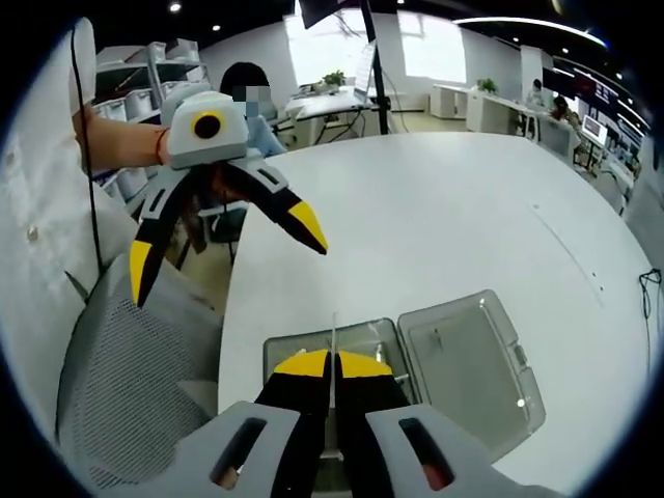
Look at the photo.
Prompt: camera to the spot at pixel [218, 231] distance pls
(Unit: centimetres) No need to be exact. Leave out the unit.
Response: 104

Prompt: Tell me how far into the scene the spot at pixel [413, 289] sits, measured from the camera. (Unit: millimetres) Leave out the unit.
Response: 242

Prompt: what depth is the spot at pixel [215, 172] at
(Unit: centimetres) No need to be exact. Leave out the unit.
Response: 19

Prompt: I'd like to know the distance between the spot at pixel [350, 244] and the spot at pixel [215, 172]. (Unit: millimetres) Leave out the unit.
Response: 201

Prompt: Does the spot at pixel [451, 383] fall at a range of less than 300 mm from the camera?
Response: Yes

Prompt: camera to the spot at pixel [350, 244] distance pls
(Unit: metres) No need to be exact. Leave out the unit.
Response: 0.31

